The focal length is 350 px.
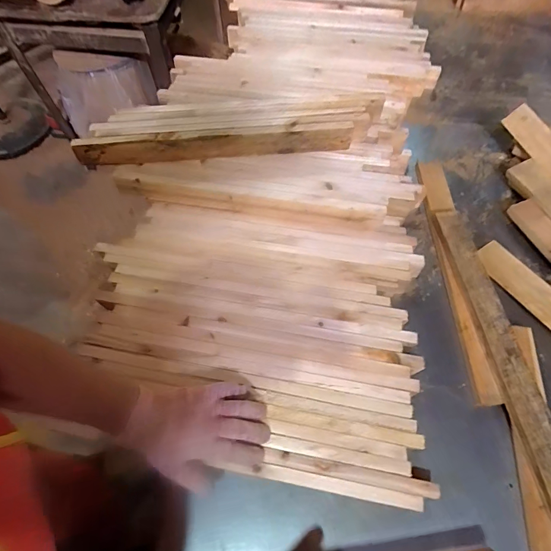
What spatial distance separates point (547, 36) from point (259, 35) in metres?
0.85

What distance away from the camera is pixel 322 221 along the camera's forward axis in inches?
25.18

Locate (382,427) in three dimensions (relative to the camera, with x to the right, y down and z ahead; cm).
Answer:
(15.0, 21.4, 48.3)

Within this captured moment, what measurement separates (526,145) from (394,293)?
17.18 inches

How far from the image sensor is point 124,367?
526 millimetres

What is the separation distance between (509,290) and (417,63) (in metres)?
0.65

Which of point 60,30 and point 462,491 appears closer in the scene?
point 462,491

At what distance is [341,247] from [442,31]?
2.932ft

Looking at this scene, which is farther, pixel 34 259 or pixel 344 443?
pixel 34 259

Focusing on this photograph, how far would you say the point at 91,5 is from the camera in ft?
3.98

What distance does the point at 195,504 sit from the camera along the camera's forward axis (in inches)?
19.21

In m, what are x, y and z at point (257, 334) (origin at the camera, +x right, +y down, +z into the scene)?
(-0.029, 0.095, 0.547)

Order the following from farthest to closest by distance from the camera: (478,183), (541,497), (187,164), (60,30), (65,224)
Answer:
1. (65,224)
2. (60,30)
3. (478,183)
4. (187,164)
5. (541,497)

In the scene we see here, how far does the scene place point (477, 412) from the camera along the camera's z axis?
0.54 meters

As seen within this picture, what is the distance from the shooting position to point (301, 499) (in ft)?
1.60

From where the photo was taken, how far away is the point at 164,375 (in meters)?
0.52

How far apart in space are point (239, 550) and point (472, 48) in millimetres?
1328

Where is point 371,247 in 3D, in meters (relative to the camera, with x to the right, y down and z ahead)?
(0.171, -0.048, 0.623)

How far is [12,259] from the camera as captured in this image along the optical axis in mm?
1831

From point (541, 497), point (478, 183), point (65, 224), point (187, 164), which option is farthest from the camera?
point (65, 224)

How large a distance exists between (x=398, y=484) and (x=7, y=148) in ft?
9.20

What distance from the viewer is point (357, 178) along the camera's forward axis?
638mm

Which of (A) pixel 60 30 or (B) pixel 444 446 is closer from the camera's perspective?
(B) pixel 444 446
